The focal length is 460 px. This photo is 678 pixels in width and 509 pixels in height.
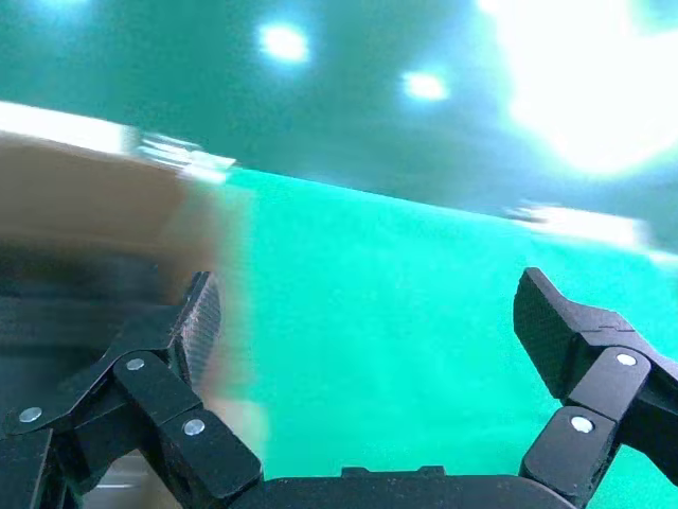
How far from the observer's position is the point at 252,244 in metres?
0.495

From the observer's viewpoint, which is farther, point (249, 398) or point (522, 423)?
point (522, 423)

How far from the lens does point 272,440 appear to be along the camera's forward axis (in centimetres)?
45.3

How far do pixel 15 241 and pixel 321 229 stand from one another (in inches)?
11.75

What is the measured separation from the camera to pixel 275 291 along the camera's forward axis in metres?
0.496

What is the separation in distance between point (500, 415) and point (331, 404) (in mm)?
270

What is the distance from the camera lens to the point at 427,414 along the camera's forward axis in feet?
1.847

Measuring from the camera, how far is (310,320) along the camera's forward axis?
509 millimetres

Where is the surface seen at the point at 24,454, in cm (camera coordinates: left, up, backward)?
(5.7, -3.6, -8.2)

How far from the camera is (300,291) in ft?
1.676

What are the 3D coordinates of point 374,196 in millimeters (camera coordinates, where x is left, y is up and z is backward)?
(-46, 74, -596)

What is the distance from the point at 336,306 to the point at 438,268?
0.169m

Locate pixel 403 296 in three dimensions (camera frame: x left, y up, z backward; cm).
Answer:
(-8.1, -5.3, -58.1)

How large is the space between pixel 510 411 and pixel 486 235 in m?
0.253

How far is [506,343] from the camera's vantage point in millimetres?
663

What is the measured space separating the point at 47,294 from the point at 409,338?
0.390 meters

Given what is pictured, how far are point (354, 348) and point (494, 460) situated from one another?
255mm

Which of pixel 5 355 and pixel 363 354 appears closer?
pixel 5 355

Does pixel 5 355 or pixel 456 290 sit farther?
pixel 456 290

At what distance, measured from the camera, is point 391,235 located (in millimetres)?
592

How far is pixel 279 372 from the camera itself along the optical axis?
1.553 ft
